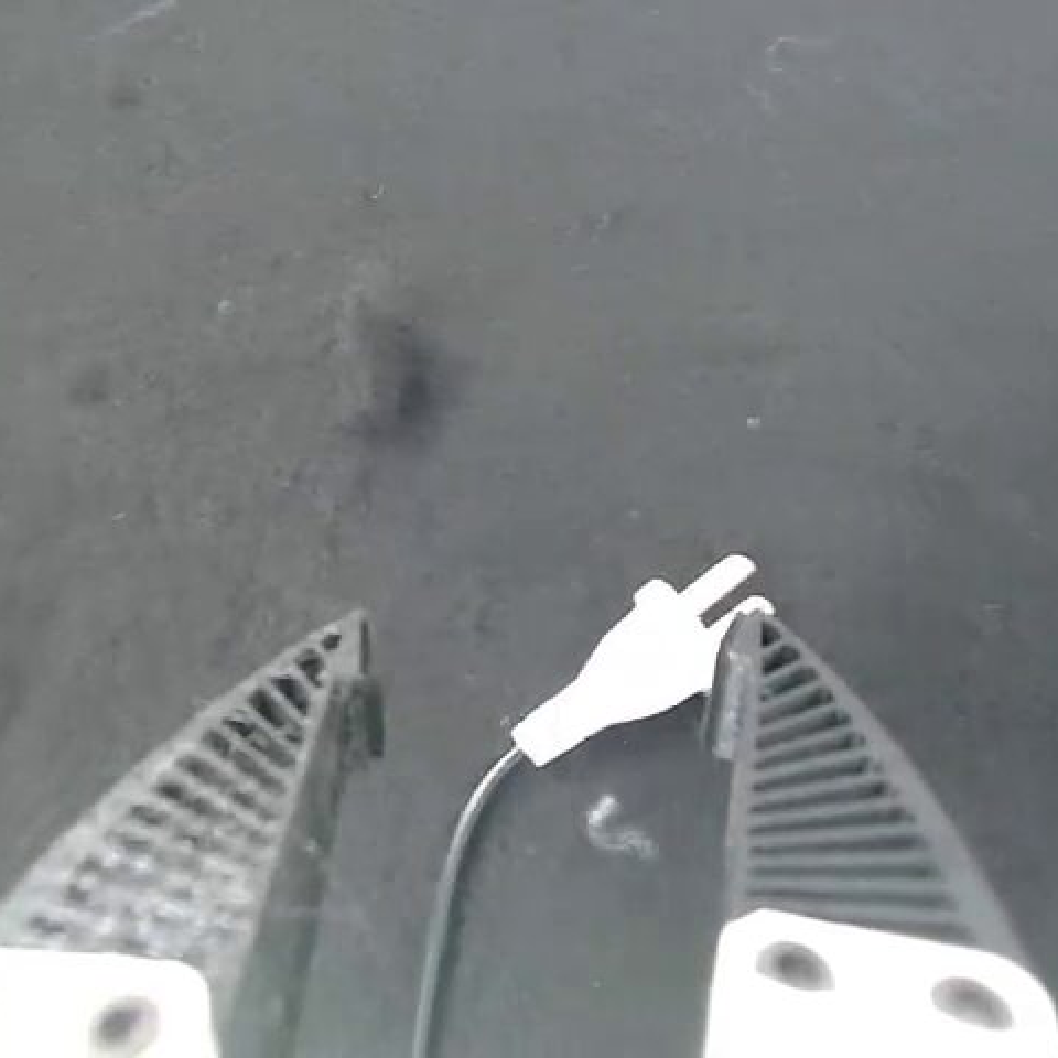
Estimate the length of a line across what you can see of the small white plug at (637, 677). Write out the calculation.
True size ≈ 5.0 cm
Endpoints: (576, 745), (745, 559)
Apparent size = sqrt((745 - 576)^2 + (745 - 559)^2) = 251 px
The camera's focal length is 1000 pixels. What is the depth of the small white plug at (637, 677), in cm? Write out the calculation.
Depth = focal length * true size / apparent size = 1000 * 5.0 / 251 = 19.9 cm
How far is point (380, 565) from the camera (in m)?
0.21
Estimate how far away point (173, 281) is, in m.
0.24
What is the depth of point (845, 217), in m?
0.23
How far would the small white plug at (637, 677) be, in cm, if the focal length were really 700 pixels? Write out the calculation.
Depth = focal length * true size / apparent size = 700 * 5.0 / 251 = 13.9 cm
